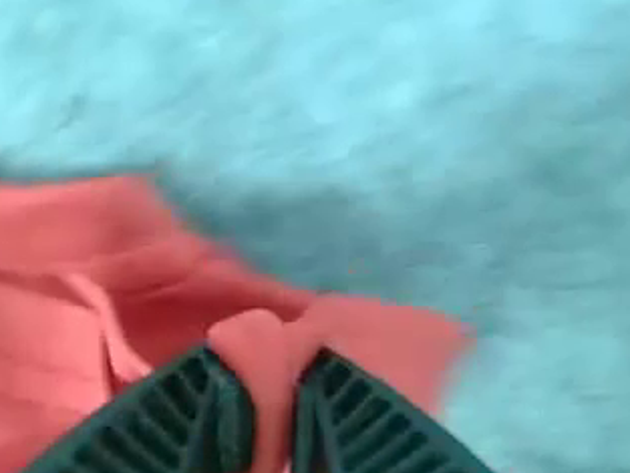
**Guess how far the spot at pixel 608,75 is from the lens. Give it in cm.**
18.4

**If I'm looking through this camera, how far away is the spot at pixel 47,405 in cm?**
18.0

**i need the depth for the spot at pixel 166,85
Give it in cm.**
17.9

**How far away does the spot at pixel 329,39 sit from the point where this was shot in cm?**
17.9

